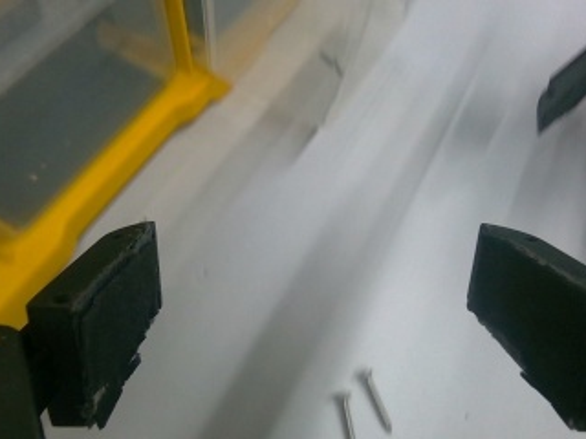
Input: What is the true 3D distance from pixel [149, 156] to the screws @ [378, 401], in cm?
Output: Approx. 16.5 cm
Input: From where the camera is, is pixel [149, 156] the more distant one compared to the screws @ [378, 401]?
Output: Yes
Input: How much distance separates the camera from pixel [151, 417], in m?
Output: Approx. 0.155 m
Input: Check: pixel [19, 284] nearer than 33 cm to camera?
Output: Yes
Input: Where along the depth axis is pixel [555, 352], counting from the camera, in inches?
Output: Approx. 2.9 in
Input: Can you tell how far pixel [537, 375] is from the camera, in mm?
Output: Approx. 77 mm
